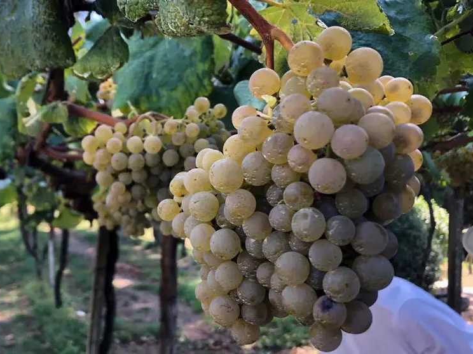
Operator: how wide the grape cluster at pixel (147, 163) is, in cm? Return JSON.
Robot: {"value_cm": 14.8}
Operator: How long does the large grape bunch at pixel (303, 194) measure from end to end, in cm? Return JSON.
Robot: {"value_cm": 17.2}
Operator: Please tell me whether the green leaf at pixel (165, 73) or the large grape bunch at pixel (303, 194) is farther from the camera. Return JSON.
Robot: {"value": "green leaf"}
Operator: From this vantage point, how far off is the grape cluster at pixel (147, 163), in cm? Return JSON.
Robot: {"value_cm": 55.4}
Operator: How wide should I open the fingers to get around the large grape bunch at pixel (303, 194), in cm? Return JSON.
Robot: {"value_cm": 11.4}
